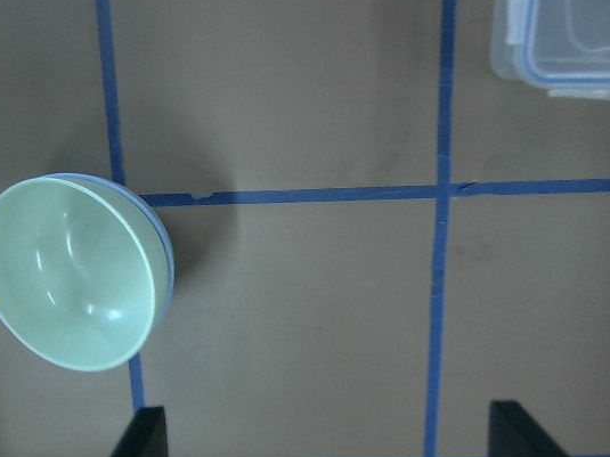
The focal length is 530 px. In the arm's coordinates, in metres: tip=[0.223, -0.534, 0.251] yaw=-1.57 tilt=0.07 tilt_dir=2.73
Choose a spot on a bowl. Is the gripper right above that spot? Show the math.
Bowl: at (75, 255)
Going straight down, the gripper lands at: (309, 243)
Offset right in the picture: about -0.182 m
Offset up in the picture: about -0.006 m
Picture right, in the arm's axes = (cos(yaw), sin(yaw)) = (cos(-1.57), sin(-1.57)) = (0.001, -1.000)
Picture up, in the arm's axes = (-sin(yaw), cos(yaw)) = (1.000, 0.001)
Move = offset right * picture right + offset up * picture up = -0.182 * (0.001, -1.000) + (-0.006) * (1.000, 0.001) = (-0.006, 0.182) m
New position = tip + move = (0.223, -0.534) + (-0.006, 0.182) = (0.217, -0.352) m
Length of the move = sqrt((-0.006)^2 + 0.182^2) = 0.182 m
Lined up (within 0.02 m)? 0.182 >= 0.02, so no
